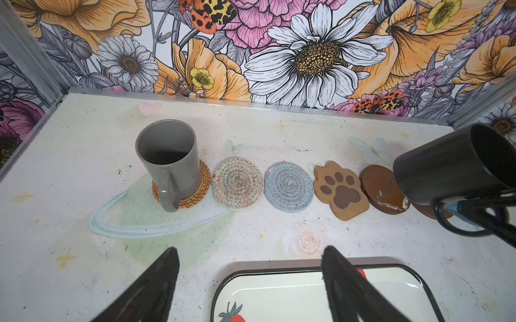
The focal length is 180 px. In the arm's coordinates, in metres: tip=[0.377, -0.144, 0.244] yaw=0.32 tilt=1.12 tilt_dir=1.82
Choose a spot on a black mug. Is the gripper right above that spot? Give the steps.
Black mug: pixel (441, 169)
Where the gripper would land: (228, 286)
Gap right in the image ≈ 0.249 m
Gap up in the image ≈ 0.105 m
Image right, in the arm's axes = (cos(yaw), sin(yaw)) = (cos(0.32), sin(0.32)) = (0.949, 0.315)
Image up, in the arm's axes = (-sin(yaw), cos(yaw)) = (-0.315, 0.949)
Move = gap right · image right + gap up · image up = 0.249 · (0.949, 0.315) + 0.105 · (-0.315, 0.949) = (0.203, 0.178) m
Goal = tip + move = (0.377, -0.144) + (0.203, 0.178) = (0.580, 0.034) m
Length of the move = √(0.203² + 0.178²) = 0.270 m
Lined up (within 0.02 m)? 0.270 ≥ 0.02, so no
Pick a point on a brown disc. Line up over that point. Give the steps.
Brown disc: pixel (382, 189)
Where the gripper would land: (228, 286)
Gap right in the image ≈ 0.327 m
Gap up in the image ≈ 0.167 m
Image right, in the arm's axes = (cos(yaw), sin(yaw)) = (cos(0.32), sin(0.32)) = (0.949, 0.315)
Image up, in the arm's axes = (-sin(yaw), cos(yaw)) = (-0.315, 0.949)
Move = gap right · image right + gap up · image up = 0.327 · (0.949, 0.315) + 0.167 · (-0.315, 0.949) = (0.258, 0.261) m
Goal = tip + move = (0.377, -0.144) + (0.258, 0.261) = (0.635, 0.117) m
Length of the move = √(0.258² + 0.261²) = 0.367 m
Lined up before the move (within 0.02 m)? 0.367 ≥ 0.02, so no
